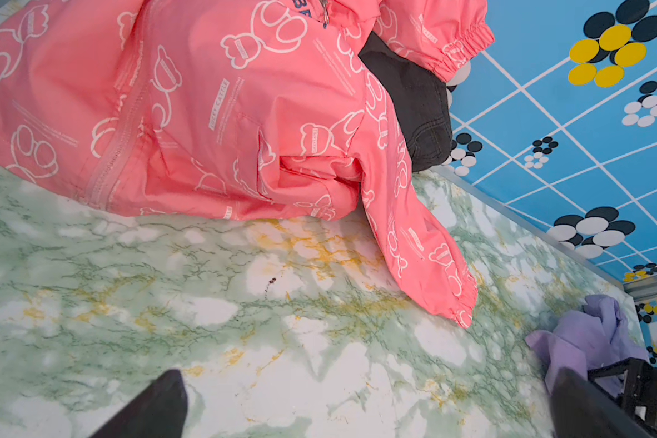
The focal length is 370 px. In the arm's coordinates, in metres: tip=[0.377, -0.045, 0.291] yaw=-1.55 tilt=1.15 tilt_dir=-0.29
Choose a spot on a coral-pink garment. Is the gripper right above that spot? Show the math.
Coral-pink garment: pixel (174, 85)
Where the gripper would land: (154, 429)
Error right in the picture ≈ -0.065 m (measured in the arm's xy plane; from this camera angle, the point appears right of the landing spot)
Error up in the picture ≈ 0.216 m
Picture right, in the arm's axes = (cos(yaw), sin(yaw)) = (cos(-1.55), sin(-1.55)) = (0.021, -1.000)
Picture up, in the arm's axes = (-sin(yaw), cos(yaw)) = (1.000, 0.021)
Move = error right * picture right + error up * picture up = -0.065 * (0.021, -1.000) + 0.216 * (1.000, 0.021) = (0.215, 0.070) m
Target = tip + move = (0.377, -0.045) + (0.215, 0.070) = (0.592, 0.025) m
Distance to move = sqrt(0.215^2 + 0.070^2) = 0.226 m
Lined up (within 0.02 m)? 0.226 >= 0.02, so no
